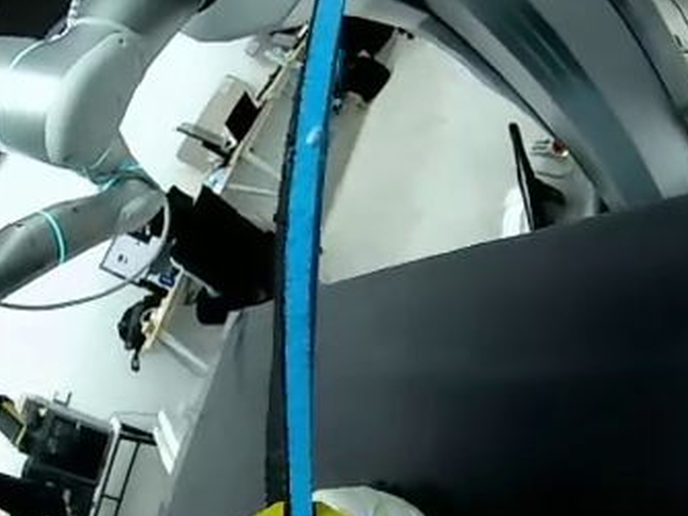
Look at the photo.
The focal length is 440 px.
Does the surface at (120,255) or the surface at (265,97) sit farther from the camera?
Options: the surface at (265,97) | the surface at (120,255)

the surface at (265,97)

Please report the distance between the lens and the surface at (64,420).
Options: 17.42 meters | 2.13 meters | 8.64 meters | 4.29 meters

2.13 meters

Distance from the surface at (192,323) to the surface at (331,262)?
Options: 2.25 meters | 1.07 meters | 3.26 meters | 1.55 meters

1.07 meters

